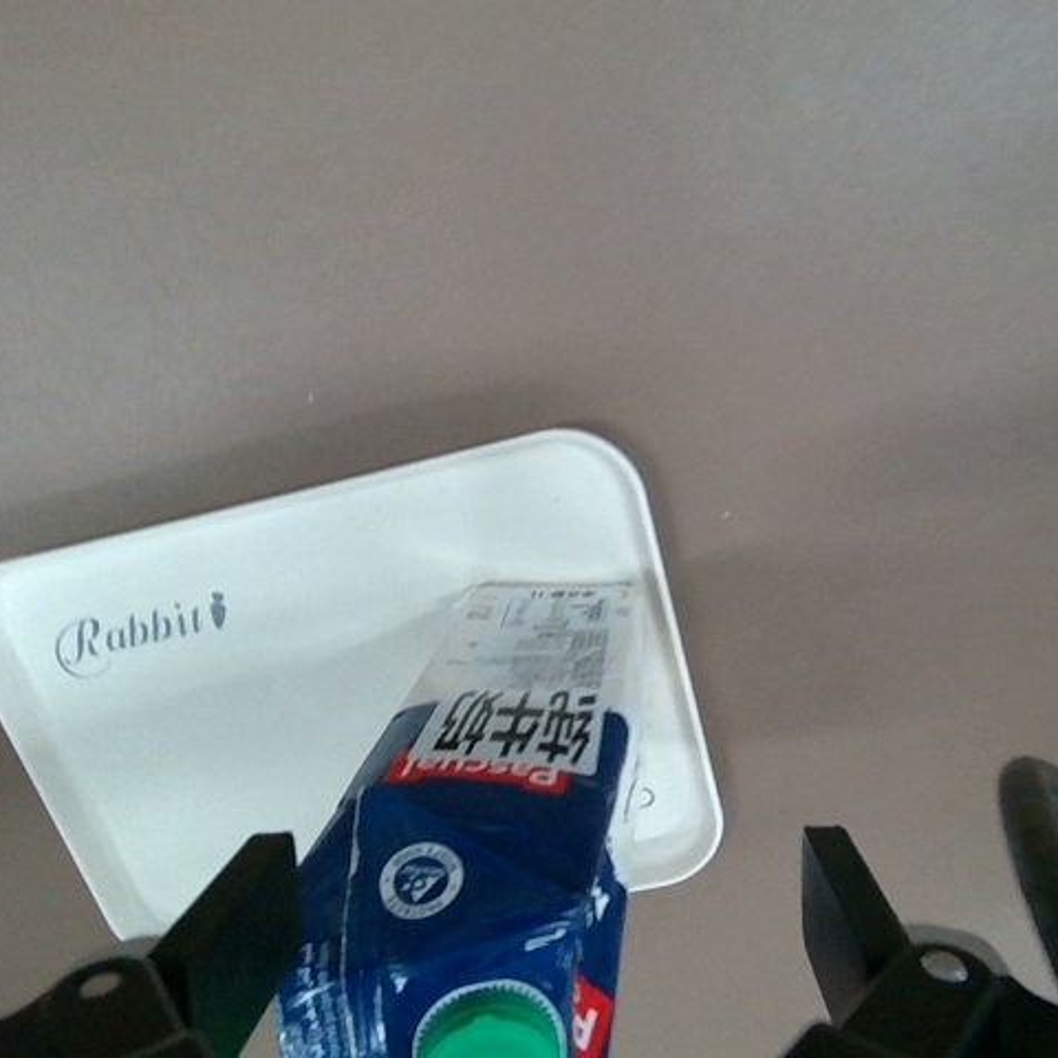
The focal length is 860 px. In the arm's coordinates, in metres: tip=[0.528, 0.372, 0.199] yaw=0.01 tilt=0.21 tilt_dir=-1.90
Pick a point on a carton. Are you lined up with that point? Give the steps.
Carton: pixel (483, 884)
Going straight down, the gripper lands at: (551, 842)
Offset right in the picture ≈ -0.010 m
Offset up in the picture ≈ 0.003 m
Picture right, in the arm's axes = (cos(yaw), sin(yaw)) = (cos(0.01), sin(0.01)) = (1.000, 0.010)
Picture up, in the arm's axes = (-sin(yaw), cos(yaw)) = (-0.010, 1.000)
Move = offset right × picture right + offset up × picture up = -0.010 × (1.000, 0.010) + 0.003 × (-0.010, 1.000) = (-0.010, 0.003) m
New position = tip + move = (0.528, 0.372) + (-0.010, 0.003) = (0.518, 0.375) m
Distance to move = √((-0.010)² + 0.003²) = 0.010 m
Lined up (within 0.02 m)? 0.010 < 0.02, so yes
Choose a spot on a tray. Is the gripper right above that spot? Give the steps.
Tray: pixel (228, 596)
Going straight down, the gripper lands at: (551, 842)
Offset right in the picture ≈ -0.162 m
Offset up in the picture ≈ -0.028 m (as if seen from straight overhead; perspective puts the point's pixel above the landing spot)
Picture right, in the arm's axes = (cos(yaw), sin(yaw)) = (cos(0.01), sin(0.01)) = (1.000, 0.010)
Picture up, in the arm's axes = (-sin(yaw), cos(yaw)) = (-0.010, 1.000)
Move = offset right × picture right + offset up × picture up = -0.162 × (1.000, 0.010) + (-0.028) × (-0.010, 1.000) = (-0.162, -0.030) m
New position = tip + move = (0.528, 0.372) + (-0.162, -0.030) = (0.366, 0.342) m
Distance to move = √((-0.162)² + (-0.030)²) = 0.165 m
Lined up (within 0.02 m)? 0.165 ≥ 0.02, so no
